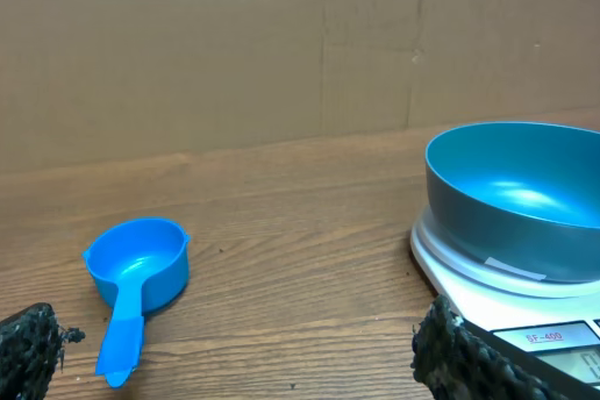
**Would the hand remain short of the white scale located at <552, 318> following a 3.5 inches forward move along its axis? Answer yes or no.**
Yes.

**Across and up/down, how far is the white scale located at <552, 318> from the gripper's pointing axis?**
Right by 8.4 inches, down by 4.7 inches.

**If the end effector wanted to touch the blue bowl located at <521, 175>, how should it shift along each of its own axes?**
Right by 10.3 inches, down by 2.7 inches, forward by 10.0 inches.

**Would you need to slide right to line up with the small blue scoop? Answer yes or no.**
No.

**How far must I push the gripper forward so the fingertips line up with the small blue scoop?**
9.2 inches.

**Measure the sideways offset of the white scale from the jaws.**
Right by 8.4 inches.

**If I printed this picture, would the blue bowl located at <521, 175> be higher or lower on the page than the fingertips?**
Higher.

